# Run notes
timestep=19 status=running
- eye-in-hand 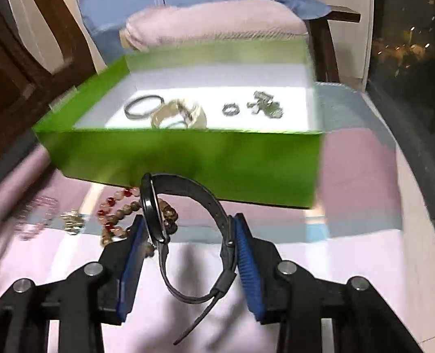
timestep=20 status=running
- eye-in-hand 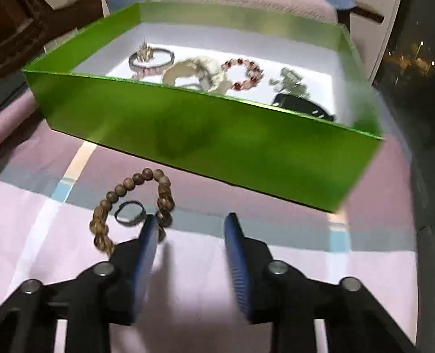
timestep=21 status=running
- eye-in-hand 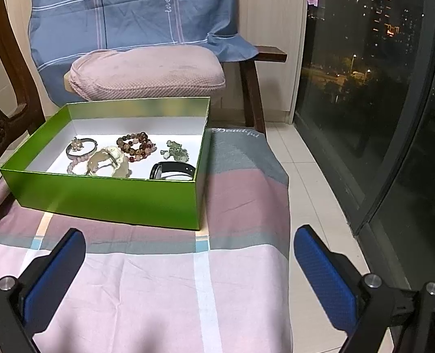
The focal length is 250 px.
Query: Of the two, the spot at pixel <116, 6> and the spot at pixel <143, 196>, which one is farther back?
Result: the spot at pixel <116, 6>
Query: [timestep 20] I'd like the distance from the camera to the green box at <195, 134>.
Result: ~15.1 cm
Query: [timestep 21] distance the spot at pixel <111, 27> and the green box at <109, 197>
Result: ~95.7 cm
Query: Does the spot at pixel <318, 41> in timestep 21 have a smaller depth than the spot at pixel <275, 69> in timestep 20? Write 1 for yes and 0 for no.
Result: 0
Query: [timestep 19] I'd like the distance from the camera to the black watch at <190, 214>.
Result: ~20.5 cm
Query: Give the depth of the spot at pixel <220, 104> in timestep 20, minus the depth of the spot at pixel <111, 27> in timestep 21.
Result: -73.6 cm
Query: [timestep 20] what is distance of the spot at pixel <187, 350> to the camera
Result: ~11.3 cm
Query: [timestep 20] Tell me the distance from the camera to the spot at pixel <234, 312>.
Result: ~12.8 cm
